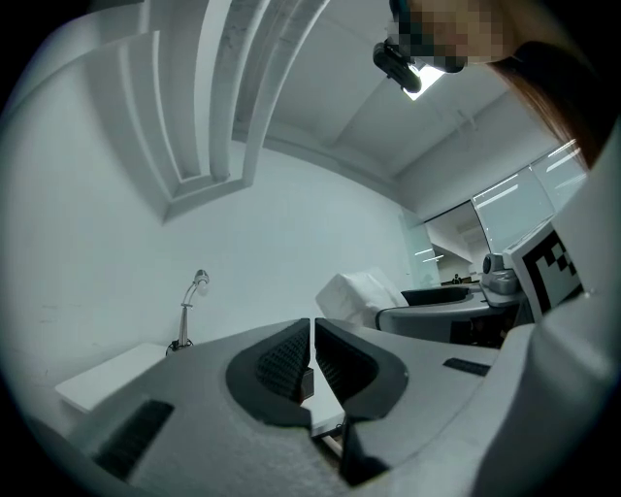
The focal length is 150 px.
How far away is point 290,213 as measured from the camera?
3.629ft

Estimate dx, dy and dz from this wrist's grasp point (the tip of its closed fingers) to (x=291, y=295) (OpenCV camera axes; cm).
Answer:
(-13.2, 25.2, 78.7)

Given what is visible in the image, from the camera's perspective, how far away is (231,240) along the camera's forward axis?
85.5cm

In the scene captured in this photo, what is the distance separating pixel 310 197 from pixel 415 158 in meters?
2.660

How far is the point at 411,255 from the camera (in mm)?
1662

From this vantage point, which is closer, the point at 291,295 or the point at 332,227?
the point at 291,295

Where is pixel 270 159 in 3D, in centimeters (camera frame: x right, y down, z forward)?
(-38.0, -81.7, 121.6)

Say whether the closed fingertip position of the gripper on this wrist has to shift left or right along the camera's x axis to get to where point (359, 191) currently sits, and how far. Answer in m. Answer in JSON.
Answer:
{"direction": "right", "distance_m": 0.558}

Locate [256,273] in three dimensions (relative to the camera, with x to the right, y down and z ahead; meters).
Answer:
(-0.332, 0.158, 0.855)

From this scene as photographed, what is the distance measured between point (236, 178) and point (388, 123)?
244.4 centimetres

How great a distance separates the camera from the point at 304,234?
42.95 inches

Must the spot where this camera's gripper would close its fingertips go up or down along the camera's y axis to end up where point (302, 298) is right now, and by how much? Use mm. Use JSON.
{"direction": "down", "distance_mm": 279}

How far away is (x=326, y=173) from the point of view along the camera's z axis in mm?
1474

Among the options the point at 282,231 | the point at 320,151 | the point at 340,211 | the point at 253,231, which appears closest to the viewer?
the point at 253,231

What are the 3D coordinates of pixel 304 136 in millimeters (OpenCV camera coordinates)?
(-102, -1620, 1833)

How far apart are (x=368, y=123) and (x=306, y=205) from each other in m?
1.959

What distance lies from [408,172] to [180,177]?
3.546 metres

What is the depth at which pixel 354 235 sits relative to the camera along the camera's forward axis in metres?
1.315

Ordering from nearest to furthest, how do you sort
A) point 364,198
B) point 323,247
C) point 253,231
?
point 253,231 → point 323,247 → point 364,198

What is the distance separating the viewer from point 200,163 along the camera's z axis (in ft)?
2.692

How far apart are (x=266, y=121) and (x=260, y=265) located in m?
0.828

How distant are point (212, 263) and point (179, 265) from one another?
207mm

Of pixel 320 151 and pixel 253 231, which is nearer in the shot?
pixel 253 231

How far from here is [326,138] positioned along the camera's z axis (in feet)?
6.445

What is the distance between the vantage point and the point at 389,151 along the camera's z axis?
7.464 feet

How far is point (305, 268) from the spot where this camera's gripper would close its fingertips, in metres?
0.896

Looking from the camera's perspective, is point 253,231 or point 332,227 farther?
point 332,227
